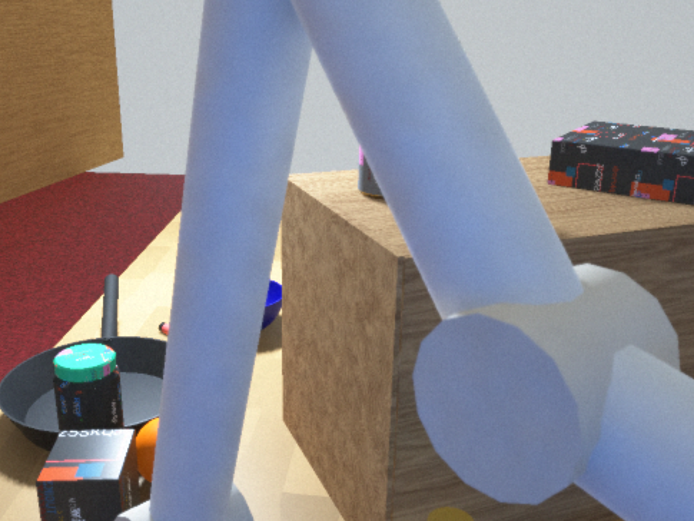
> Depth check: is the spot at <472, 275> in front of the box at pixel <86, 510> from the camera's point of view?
Yes
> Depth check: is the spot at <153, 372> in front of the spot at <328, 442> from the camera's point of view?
No
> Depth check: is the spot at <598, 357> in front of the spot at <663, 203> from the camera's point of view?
Yes
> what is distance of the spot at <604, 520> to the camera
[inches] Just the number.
29.5
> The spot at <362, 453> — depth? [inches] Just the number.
26.6
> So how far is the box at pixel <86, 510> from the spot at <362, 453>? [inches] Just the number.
9.3
